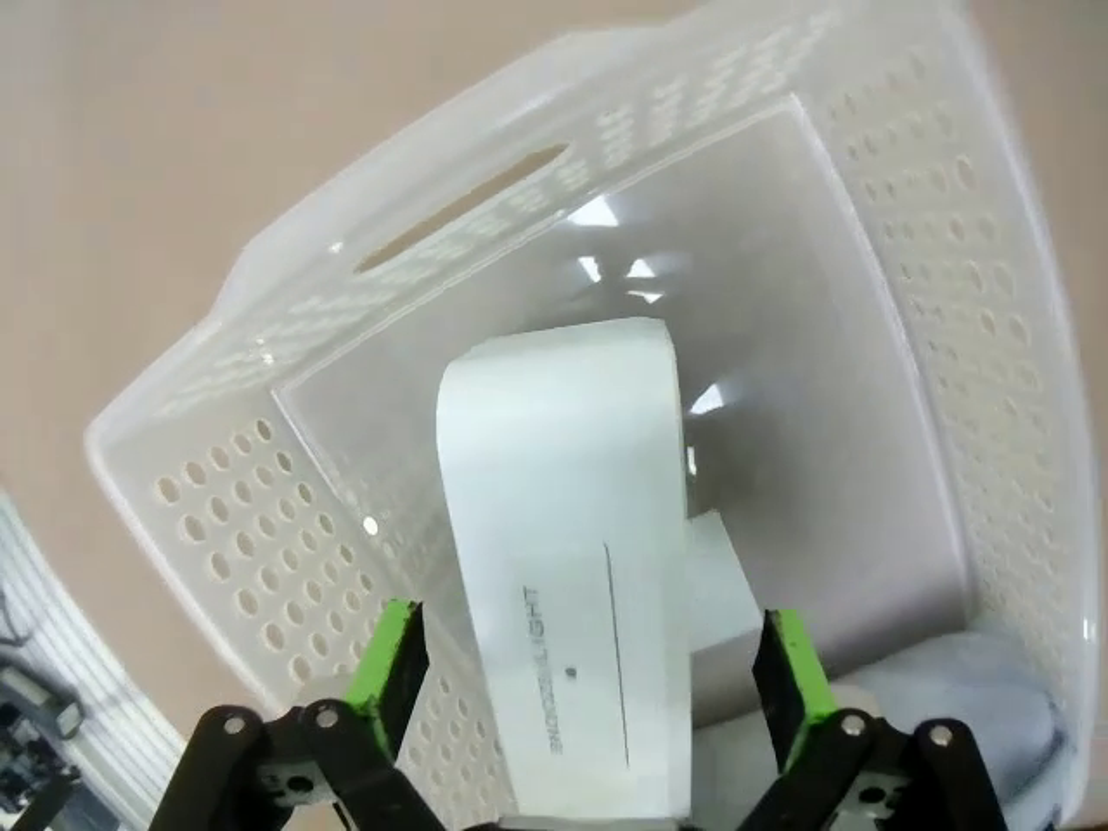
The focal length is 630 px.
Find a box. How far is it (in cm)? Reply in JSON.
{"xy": [561, 518], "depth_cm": 12.2}
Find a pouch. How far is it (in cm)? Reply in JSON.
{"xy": [998, 693], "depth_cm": 15.2}
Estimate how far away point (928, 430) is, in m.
0.182
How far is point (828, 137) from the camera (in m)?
0.153
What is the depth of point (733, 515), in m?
0.198
